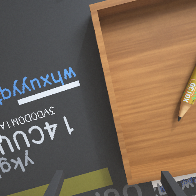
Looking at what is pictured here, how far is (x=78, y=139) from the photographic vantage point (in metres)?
0.20

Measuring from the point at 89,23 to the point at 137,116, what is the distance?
0.382 ft

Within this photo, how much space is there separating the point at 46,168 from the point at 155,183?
0.14 metres

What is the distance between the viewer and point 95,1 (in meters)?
0.17

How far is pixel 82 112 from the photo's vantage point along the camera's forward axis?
0.19 m

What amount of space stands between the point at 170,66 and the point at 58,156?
17.0cm

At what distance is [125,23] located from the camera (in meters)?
0.17

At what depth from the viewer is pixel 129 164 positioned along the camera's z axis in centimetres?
20.2

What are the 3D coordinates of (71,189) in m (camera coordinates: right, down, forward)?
(-0.035, 0.119, 0.213)

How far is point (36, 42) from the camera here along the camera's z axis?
18.1 cm

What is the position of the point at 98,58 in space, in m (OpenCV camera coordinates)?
(0.000, -0.044, 0.183)

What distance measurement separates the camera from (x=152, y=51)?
7.01 inches

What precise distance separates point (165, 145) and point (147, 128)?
0.03 meters

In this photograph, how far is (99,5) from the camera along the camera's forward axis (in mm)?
149

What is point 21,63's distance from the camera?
0.608 feet

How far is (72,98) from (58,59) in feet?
0.15

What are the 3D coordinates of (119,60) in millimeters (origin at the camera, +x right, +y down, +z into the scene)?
(24, -41, 180)
